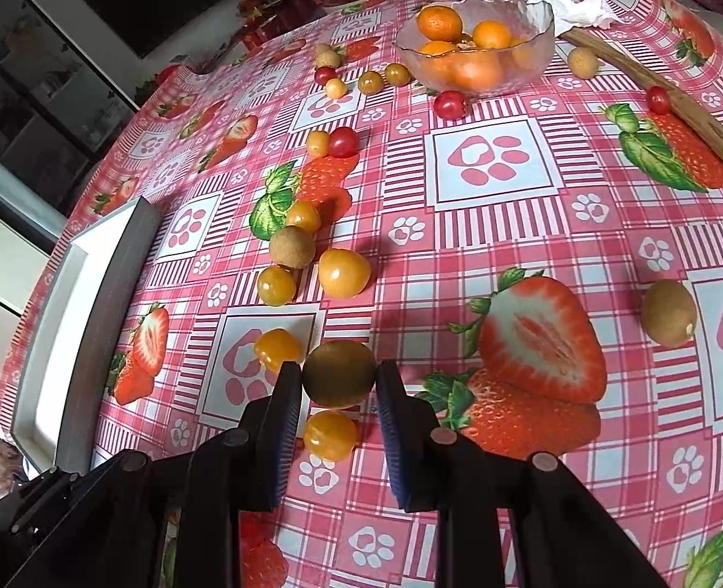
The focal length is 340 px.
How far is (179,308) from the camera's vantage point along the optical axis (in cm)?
22.6

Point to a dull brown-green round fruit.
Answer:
(339,372)

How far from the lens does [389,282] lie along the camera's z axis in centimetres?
16.5

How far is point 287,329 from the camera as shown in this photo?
177 millimetres

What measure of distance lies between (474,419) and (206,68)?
2.769 metres

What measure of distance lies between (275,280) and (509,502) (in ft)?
0.481

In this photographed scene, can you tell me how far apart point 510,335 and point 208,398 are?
0.160m

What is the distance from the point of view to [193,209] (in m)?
0.285

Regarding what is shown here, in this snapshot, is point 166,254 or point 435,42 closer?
point 435,42

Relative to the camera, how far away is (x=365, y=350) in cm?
12.2

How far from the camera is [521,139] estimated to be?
17.3cm

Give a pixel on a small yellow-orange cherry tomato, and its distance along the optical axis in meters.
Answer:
[329,433], 0.124 meters

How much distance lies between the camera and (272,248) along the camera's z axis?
7.11 inches

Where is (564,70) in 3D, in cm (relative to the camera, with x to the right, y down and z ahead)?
(16.2, -17.0, 18.8)

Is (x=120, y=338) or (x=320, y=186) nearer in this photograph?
(x=320, y=186)

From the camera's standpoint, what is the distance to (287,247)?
0.175 m

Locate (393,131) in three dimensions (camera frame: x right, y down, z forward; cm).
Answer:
(2.4, -11.4, 22.1)

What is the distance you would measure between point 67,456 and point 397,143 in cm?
34.5

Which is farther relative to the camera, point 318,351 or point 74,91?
point 74,91
